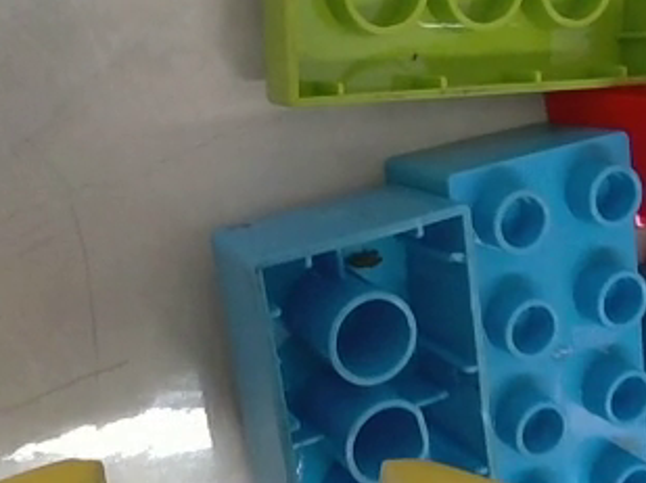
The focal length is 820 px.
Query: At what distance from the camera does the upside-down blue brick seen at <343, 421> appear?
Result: It's 115 mm away.
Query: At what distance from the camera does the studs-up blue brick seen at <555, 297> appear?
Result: It's 127 mm away.
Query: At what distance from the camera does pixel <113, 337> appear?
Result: It's 121 mm away.
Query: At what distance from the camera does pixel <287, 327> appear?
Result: It's 122 mm away.
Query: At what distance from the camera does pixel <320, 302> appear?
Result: It's 112 mm away.
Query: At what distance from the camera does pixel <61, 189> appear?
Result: It's 113 mm away.
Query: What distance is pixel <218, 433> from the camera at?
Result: I'd say 131 mm.
